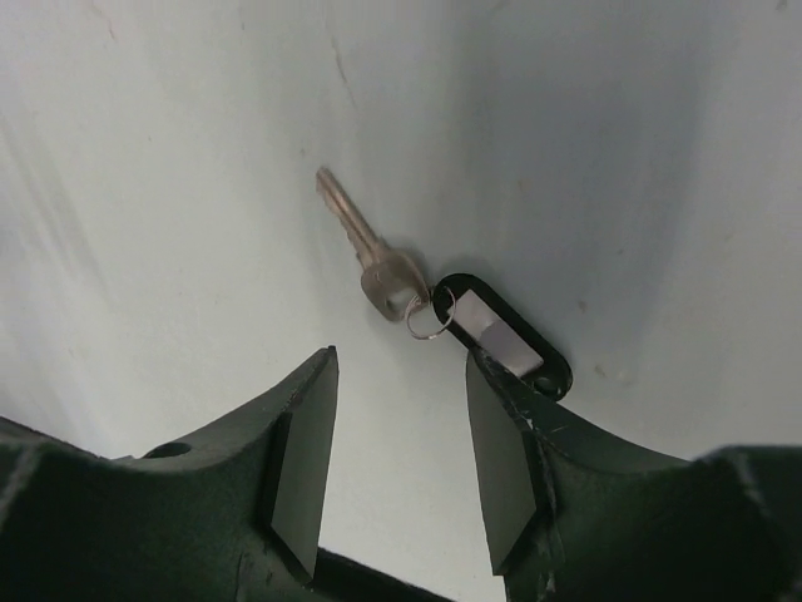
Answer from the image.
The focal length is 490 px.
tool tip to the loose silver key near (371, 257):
3.4 cm
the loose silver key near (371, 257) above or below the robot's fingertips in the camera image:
above
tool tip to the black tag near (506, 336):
3.2 cm
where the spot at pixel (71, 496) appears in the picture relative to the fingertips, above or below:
below
